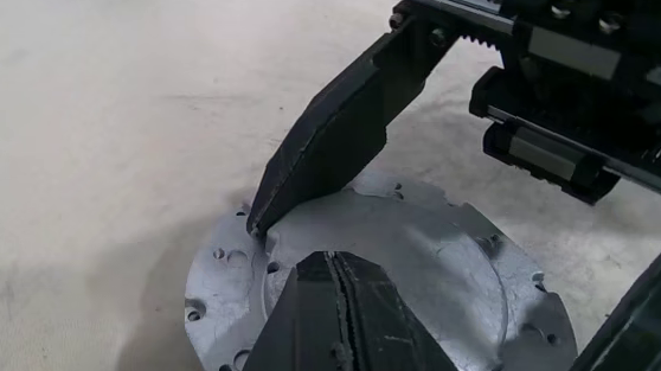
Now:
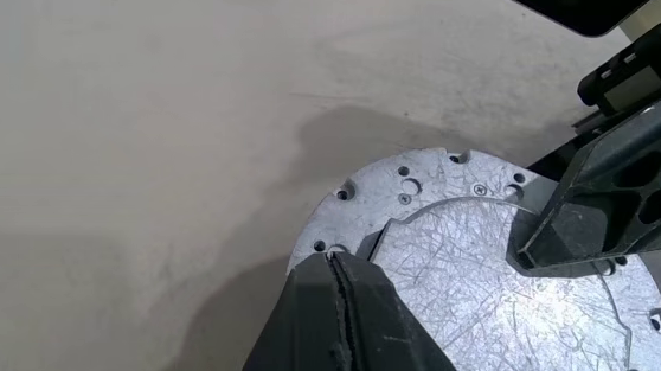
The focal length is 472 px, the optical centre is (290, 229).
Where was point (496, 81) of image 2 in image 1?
hidden
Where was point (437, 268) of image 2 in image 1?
hidden
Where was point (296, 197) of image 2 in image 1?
[163, 202]
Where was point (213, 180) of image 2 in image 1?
[75, 192]
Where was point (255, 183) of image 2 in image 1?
[120, 191]
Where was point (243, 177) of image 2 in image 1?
[107, 186]
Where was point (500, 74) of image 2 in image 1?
hidden
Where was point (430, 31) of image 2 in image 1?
[311, 25]
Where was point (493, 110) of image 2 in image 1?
hidden
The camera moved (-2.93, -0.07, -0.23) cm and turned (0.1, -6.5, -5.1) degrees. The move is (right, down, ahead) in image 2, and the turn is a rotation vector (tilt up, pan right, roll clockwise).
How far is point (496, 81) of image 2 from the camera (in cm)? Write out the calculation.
Match in image 1: hidden, so can't triangulate
Depth ≈ 25.3 cm
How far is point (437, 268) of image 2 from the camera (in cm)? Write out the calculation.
Match in image 1: hidden, so can't triangulate
Depth ≈ 10.7 cm
